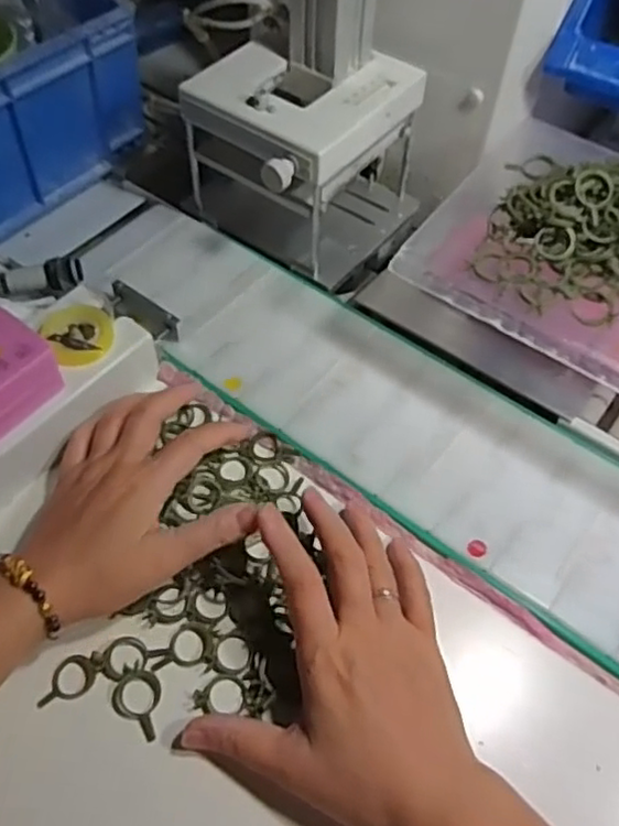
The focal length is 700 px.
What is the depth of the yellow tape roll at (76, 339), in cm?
45.4
